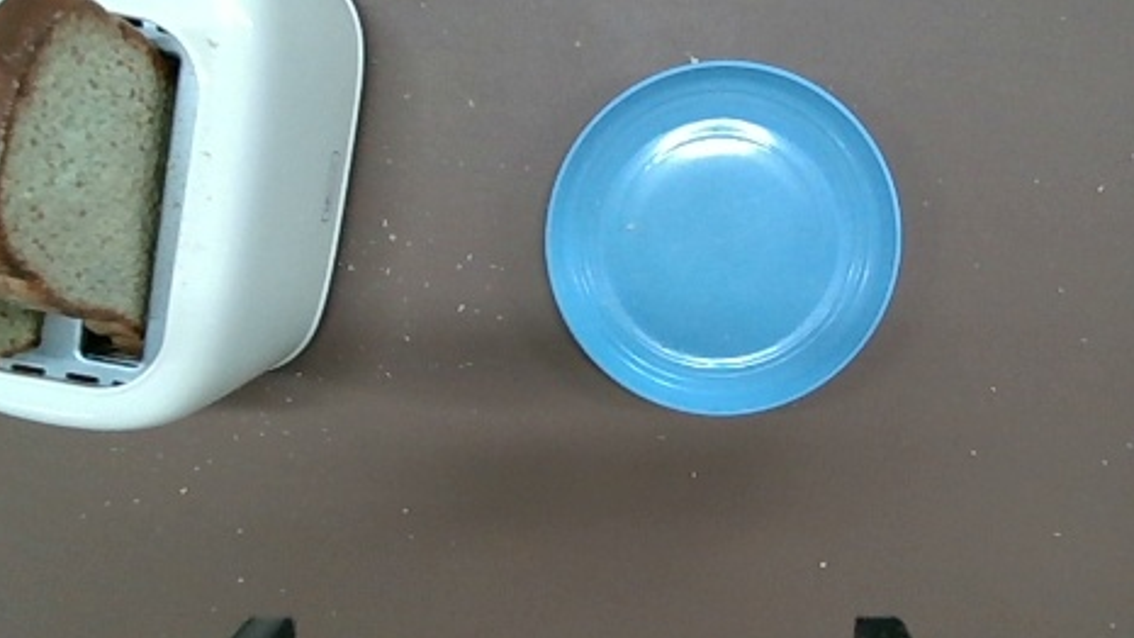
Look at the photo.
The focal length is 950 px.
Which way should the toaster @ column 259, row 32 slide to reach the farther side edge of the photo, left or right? right
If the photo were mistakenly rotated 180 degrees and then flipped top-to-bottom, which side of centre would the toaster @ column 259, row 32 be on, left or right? right
